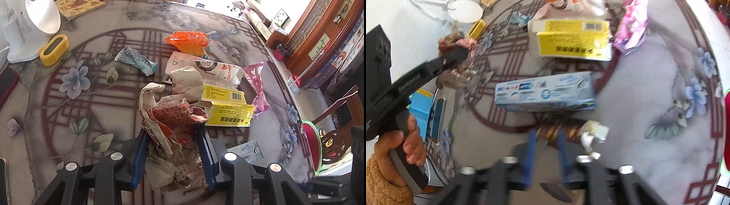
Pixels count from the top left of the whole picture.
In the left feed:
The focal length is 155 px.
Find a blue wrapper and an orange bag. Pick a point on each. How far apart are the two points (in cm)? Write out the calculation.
Blue wrapper: pixel (136, 61), depth ≈ 30.2 cm
Orange bag: pixel (189, 41), depth ≈ 33.3 cm
Difference across the image ≈ 12.1 cm
Depth difference = 33.3 - 30.2 = 3.1 cm
Straight-line distance = √(difference across the image² + depth difference²) = √(12.1² + 3.1²) = 12.5 cm
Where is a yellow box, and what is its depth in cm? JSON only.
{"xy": [226, 105], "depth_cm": 24.0}
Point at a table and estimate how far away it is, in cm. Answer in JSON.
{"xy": [73, 121], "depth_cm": 21.8}
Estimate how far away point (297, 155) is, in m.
0.277
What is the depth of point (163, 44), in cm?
38.2
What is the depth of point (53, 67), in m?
0.264
